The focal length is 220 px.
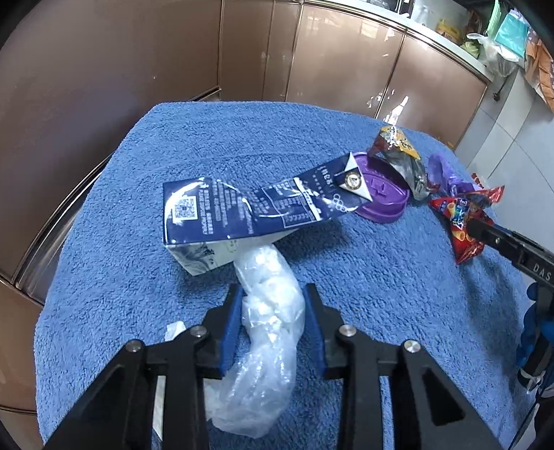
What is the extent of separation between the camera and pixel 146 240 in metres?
0.144

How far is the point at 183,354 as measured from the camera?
2.39 inches

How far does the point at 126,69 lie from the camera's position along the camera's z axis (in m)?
0.200

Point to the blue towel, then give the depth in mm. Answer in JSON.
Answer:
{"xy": [366, 277], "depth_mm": 151}

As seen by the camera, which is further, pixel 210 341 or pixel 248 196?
pixel 248 196

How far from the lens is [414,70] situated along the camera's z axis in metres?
0.628

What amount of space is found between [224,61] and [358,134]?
38.2 cm

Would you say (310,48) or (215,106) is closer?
(215,106)

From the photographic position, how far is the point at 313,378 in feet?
0.344

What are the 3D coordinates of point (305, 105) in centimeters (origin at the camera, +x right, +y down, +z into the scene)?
(4.6, -18.8, 30.8)

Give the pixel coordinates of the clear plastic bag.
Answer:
[267,313]

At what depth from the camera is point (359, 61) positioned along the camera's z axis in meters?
0.713

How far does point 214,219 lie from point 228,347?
6.2cm

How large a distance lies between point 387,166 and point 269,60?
2.277ft

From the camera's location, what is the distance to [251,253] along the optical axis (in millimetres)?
126

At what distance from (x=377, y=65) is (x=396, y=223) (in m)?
0.914

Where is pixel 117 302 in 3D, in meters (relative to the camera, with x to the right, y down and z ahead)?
(-0.107, 0.051, 0.112)

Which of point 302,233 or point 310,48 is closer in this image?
point 302,233

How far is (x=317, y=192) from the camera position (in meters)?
0.142
